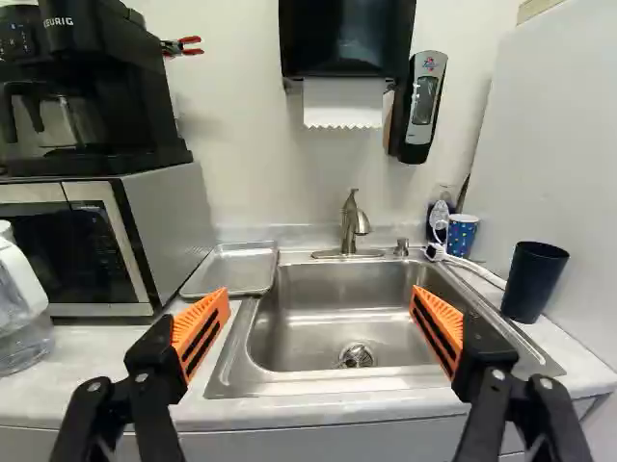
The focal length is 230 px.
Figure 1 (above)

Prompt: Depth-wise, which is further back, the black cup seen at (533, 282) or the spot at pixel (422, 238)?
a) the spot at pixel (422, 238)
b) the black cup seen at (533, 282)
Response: a

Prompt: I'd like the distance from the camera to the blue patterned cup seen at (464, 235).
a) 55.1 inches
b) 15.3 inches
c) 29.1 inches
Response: c

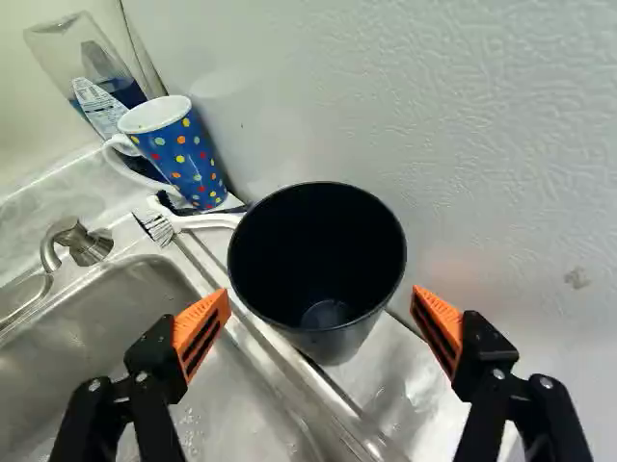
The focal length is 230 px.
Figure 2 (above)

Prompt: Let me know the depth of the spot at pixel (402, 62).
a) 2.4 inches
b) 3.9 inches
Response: b

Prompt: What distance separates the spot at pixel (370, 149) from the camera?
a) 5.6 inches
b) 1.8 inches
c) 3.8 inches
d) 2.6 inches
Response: a

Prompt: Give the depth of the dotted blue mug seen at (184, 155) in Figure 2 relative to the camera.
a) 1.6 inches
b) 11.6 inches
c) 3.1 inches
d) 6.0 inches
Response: b

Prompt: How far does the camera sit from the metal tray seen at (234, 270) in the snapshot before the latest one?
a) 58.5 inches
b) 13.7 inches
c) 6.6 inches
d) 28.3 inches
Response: d

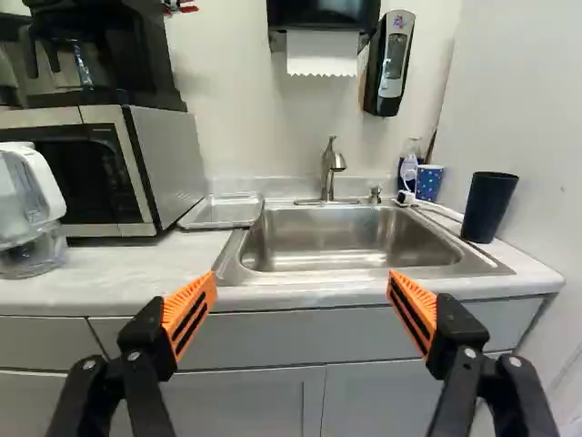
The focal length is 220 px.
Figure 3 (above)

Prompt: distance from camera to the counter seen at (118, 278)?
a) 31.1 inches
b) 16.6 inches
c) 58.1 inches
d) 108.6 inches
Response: b

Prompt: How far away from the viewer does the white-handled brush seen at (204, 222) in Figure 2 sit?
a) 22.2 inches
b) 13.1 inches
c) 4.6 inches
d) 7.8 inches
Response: b

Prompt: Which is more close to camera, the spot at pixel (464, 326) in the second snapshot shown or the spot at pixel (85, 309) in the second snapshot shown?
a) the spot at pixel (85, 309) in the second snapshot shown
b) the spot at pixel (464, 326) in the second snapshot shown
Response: b

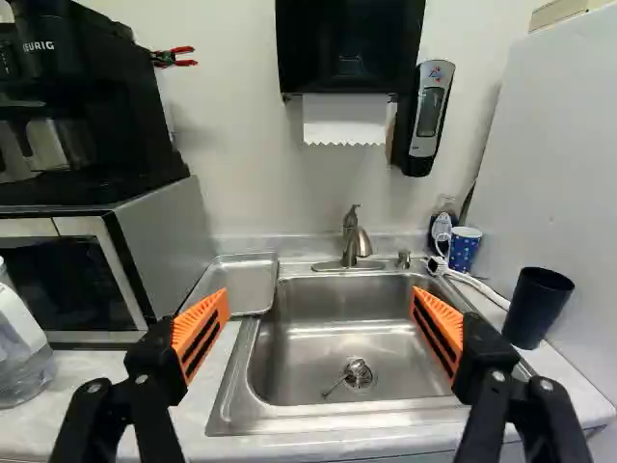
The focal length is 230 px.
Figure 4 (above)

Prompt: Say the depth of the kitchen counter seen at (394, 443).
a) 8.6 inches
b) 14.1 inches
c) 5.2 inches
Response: b

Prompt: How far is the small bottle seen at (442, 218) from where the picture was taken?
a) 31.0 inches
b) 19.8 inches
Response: a

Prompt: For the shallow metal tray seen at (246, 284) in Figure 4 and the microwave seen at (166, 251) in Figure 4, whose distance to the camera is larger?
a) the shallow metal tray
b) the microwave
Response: a

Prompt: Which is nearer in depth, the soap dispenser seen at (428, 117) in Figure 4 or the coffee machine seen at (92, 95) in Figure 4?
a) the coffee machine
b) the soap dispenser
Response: a

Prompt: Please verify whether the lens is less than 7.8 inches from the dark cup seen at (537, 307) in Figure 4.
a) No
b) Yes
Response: a

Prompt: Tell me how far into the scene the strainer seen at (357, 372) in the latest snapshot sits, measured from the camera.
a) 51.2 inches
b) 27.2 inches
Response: b

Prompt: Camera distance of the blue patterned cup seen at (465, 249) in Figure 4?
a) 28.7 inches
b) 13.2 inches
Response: a

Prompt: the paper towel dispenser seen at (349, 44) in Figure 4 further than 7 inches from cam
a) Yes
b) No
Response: a

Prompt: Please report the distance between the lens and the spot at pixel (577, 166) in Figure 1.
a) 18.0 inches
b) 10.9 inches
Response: a

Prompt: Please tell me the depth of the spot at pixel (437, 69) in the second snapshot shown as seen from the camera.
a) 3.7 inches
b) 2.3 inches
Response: a

